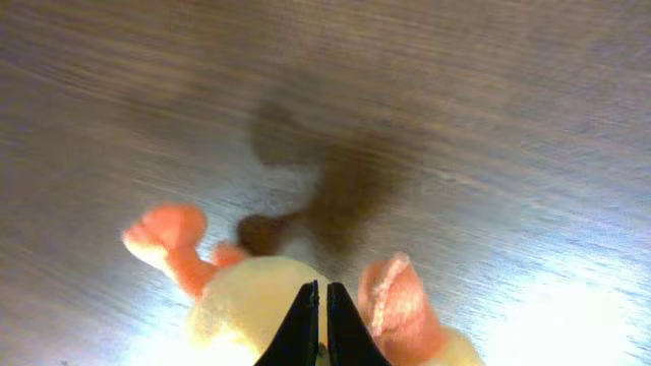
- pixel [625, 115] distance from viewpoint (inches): 5
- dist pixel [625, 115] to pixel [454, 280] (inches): 4
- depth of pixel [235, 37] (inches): 6
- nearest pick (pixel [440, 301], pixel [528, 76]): pixel [528, 76]
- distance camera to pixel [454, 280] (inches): 7
